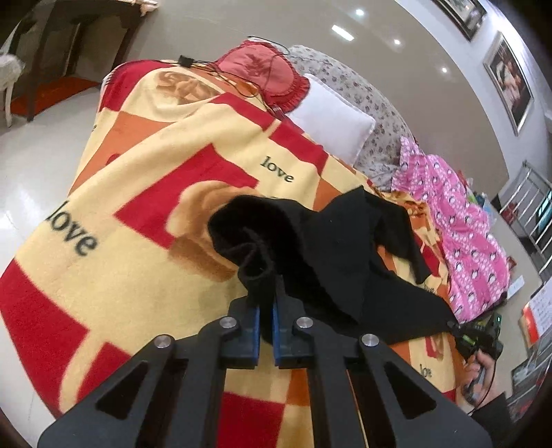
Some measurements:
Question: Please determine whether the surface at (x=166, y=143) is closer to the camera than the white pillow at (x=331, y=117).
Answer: yes

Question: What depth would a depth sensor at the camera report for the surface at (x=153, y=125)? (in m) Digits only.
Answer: 0.349

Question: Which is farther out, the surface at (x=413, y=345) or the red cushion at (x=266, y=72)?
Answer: red cushion at (x=266, y=72)

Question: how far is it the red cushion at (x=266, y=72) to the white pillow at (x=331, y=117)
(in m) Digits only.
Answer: 0.336

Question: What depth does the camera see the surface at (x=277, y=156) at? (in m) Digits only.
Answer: 0.317

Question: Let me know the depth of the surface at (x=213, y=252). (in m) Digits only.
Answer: 0.171

